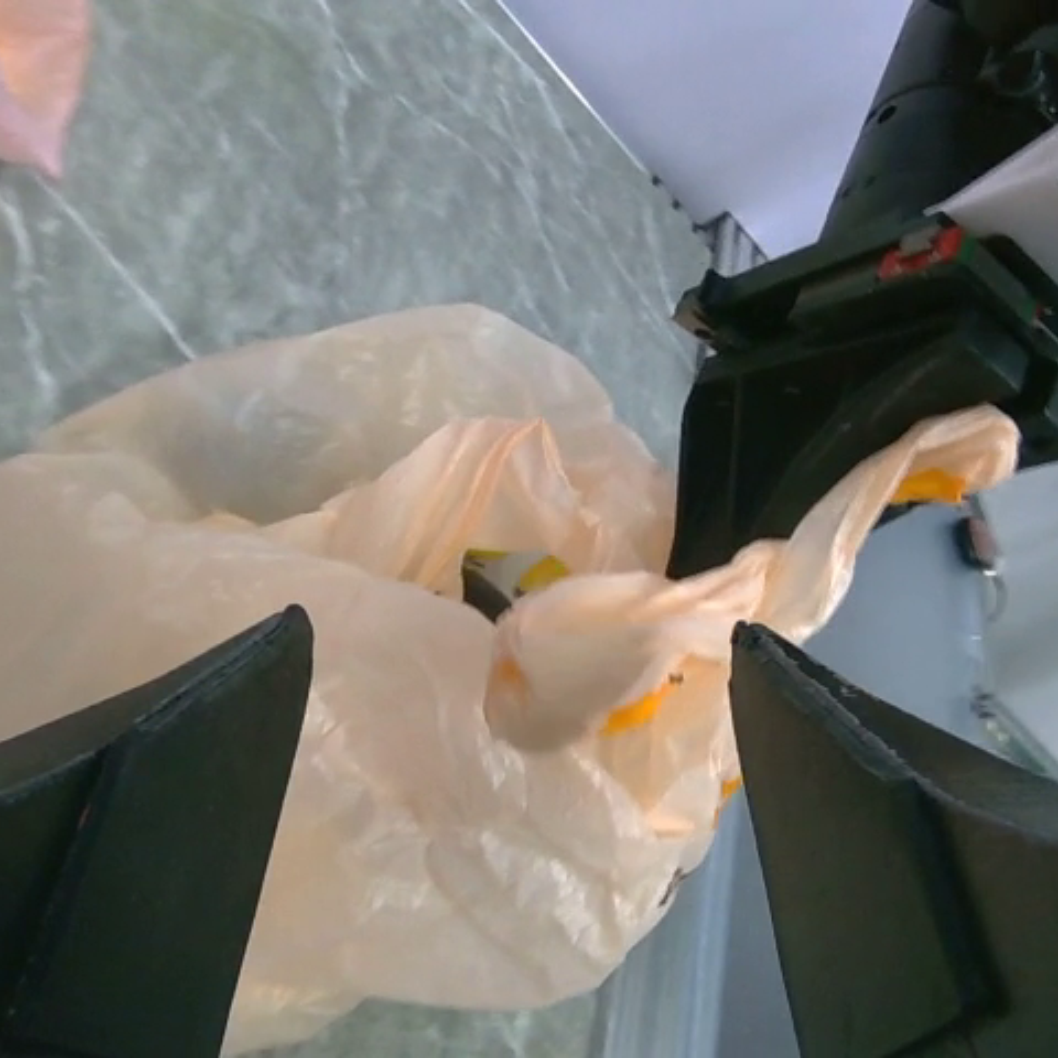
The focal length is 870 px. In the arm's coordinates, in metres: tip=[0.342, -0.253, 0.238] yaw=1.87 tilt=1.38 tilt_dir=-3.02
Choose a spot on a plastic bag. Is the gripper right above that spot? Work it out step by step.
Plastic bag: pixel (514, 783)
Where the gripper would land: (95, 775)
Gap right in the image ≈ 0.040 m
Gap up in the image ≈ -0.016 m
Image right, in the arm's axes = (cos(yaw), sin(yaw)) = (cos(1.87), sin(1.87)) = (-0.295, 0.956)
Image up, in the arm's axes = (-sin(yaw), cos(yaw)) = (-0.956, -0.295)
Move = gap right × image right + gap up × image up = 0.040 × (-0.295, 0.956) + (-0.016) × (-0.956, -0.295) = (0.003, 0.043) m
Target = tip + move = (0.342, -0.253) + (0.003, 0.043) = (0.345, -0.210) m
Length of the move = √(0.003² + 0.043²) = 0.043 m
Lined up (within 0.02 m)? 0.043 ≥ 0.02, so no
